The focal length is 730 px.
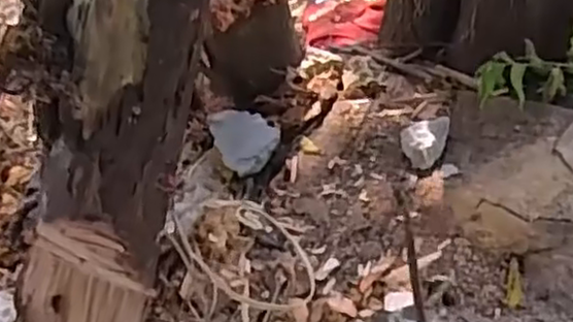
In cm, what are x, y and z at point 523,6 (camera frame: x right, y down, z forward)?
(22.0, -14.3, 67.1)

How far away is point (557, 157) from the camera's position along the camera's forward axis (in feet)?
2.108

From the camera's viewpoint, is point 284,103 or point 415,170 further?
point 284,103

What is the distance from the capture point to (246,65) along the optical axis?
0.746 metres

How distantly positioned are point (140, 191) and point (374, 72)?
1.181 ft

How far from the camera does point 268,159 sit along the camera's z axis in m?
0.750

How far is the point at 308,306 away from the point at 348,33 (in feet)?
1.684

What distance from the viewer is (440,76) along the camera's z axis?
2.418 ft

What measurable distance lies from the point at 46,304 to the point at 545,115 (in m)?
0.461

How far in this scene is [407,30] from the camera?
2.539 feet

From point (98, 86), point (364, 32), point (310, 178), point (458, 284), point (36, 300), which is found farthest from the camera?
point (364, 32)

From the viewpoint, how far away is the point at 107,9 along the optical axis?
1.314 feet

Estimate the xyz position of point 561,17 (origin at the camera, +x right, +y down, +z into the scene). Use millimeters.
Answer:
(263, -138, 690)

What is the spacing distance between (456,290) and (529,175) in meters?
0.121

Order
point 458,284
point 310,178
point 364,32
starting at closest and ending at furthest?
point 458,284, point 310,178, point 364,32

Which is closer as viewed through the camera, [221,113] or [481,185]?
[481,185]

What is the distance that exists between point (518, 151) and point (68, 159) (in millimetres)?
403

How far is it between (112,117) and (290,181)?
1.050 ft

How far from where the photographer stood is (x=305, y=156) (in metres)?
0.738

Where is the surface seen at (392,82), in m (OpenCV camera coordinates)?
(0.109, -0.082, 0.754)

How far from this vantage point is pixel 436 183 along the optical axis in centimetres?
66.1

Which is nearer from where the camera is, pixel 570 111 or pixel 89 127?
pixel 89 127

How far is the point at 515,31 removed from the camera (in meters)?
0.689
